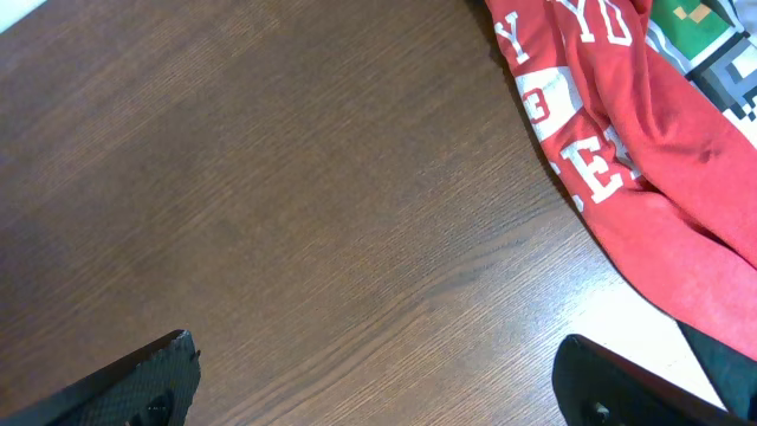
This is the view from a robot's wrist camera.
jaw tips to the red garment near [671, 217] forward along the gripper's axis (millimetres) = 198
lateral gap from the gripper to the red garment near [671, 217] (millimetres) = 230 to the right
